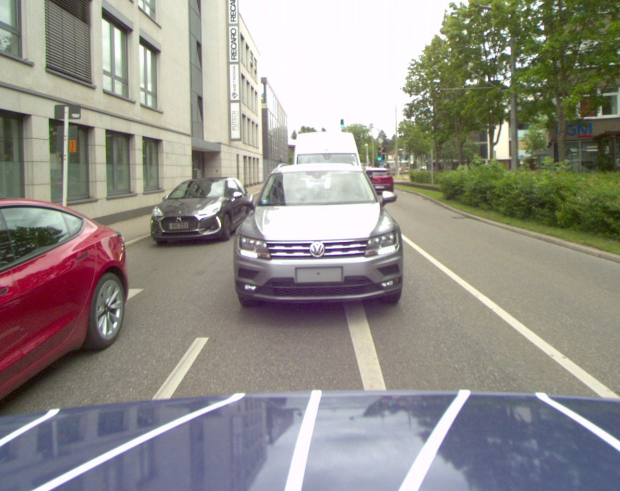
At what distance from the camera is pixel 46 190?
9.89m

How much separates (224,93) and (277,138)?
37.6 m

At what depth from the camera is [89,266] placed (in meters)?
3.97

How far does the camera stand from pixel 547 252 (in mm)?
8851

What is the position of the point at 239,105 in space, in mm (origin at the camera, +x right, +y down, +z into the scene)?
(-4966, -9834, 29665)

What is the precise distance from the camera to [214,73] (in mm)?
26743

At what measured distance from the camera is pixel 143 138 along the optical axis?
1508cm

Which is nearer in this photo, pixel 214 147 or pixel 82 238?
pixel 82 238

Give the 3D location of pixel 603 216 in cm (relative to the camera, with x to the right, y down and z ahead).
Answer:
(556, -58, 820)

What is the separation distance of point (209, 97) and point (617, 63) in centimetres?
2164

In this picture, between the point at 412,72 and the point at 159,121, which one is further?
the point at 412,72

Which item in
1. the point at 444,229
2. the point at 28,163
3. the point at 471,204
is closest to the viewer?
the point at 28,163

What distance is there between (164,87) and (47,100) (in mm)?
7776

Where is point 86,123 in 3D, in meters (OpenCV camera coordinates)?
(-5.92, -3.26, 11.35)

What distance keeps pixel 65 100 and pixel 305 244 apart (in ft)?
29.7

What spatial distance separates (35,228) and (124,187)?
11.8 metres

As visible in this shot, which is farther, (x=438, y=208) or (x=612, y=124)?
(x=612, y=124)

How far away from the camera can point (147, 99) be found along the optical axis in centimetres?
1579

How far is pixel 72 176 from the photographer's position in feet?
37.2

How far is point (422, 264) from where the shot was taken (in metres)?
7.76

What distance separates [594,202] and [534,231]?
7.34 ft

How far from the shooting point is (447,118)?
1524 inches

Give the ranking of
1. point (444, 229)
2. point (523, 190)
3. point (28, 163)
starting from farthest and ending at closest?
point (444, 229)
point (523, 190)
point (28, 163)
